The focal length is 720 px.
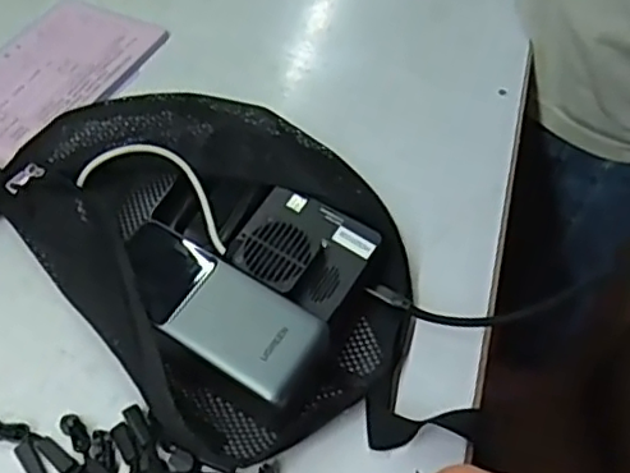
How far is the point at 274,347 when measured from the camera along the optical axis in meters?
0.378

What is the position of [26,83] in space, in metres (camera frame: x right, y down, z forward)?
(-0.224, -0.118, 0.551)

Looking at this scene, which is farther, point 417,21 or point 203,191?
point 417,21

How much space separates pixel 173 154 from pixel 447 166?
0.677ft

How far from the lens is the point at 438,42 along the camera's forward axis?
62.4 centimetres

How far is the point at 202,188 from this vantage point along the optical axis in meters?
0.464

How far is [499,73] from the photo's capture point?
0.591 metres

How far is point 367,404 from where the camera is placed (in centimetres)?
40.5

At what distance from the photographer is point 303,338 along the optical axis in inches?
14.95

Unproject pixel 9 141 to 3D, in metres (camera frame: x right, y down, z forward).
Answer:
(-0.219, -0.068, 0.511)

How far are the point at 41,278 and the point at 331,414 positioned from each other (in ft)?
0.651

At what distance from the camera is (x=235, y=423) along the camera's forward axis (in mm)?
404

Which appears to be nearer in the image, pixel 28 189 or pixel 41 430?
pixel 41 430

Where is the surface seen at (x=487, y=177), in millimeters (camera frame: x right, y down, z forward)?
(126, -44, 528)

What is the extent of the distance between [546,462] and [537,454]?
1.7 cm

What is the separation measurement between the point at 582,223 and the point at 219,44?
392 millimetres

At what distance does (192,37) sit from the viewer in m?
0.593

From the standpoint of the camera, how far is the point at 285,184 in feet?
1.489

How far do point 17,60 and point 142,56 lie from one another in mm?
99

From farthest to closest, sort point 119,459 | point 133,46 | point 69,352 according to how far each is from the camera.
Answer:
1. point 133,46
2. point 69,352
3. point 119,459

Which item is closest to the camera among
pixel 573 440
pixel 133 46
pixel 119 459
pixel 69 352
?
pixel 119 459

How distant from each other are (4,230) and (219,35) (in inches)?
9.60

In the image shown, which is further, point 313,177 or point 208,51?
point 208,51
